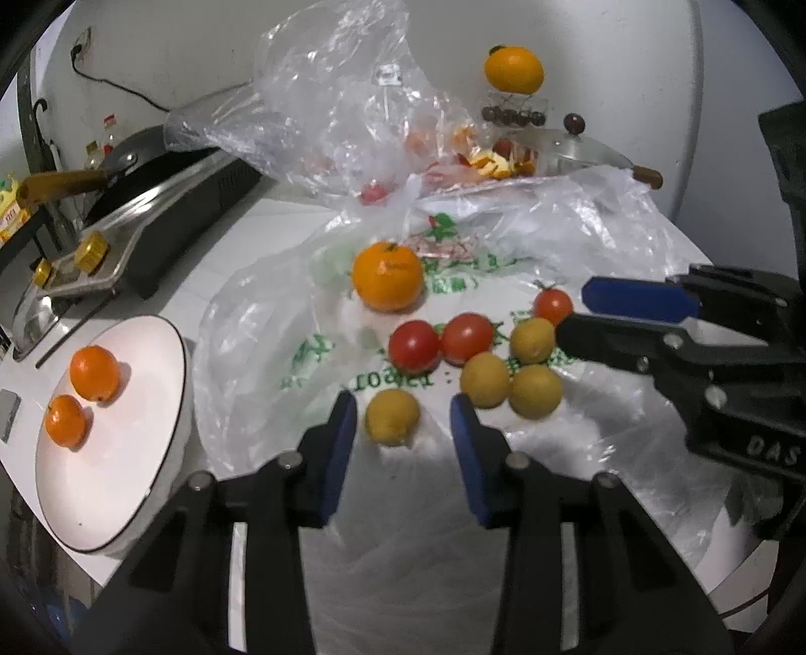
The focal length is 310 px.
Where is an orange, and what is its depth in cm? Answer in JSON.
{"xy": [387, 273], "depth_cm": 17.6}
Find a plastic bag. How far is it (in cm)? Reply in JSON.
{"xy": [404, 574], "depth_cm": 9.4}
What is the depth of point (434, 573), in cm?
9.3
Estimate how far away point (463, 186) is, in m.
0.220
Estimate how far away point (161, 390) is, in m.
0.153
